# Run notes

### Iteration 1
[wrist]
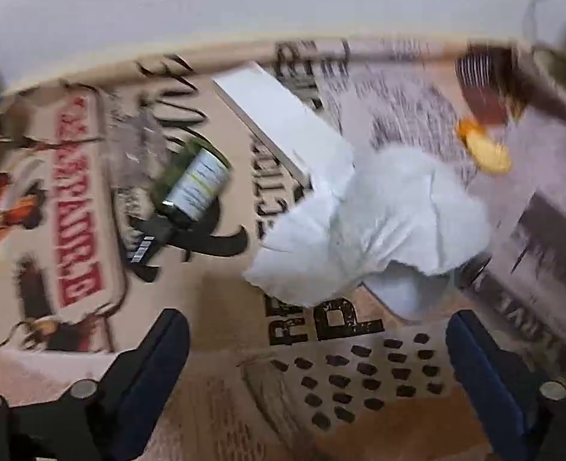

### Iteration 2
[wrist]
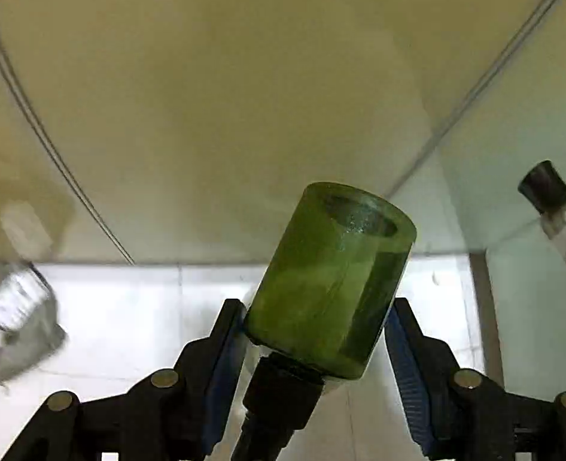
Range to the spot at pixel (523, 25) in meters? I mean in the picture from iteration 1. 0.341
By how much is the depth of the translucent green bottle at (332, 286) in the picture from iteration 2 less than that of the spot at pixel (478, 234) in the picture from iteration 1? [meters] 0.078
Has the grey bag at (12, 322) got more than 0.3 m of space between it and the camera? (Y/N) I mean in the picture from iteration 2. Y
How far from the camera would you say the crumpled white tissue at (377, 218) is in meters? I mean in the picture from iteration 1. 0.183
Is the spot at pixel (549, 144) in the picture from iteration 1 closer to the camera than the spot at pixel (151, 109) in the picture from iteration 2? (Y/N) N
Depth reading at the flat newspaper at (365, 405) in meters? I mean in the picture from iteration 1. 0.190
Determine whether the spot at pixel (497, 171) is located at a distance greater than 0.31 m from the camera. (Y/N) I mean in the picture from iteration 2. Y
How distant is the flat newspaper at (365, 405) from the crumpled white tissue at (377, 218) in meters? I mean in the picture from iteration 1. 0.106
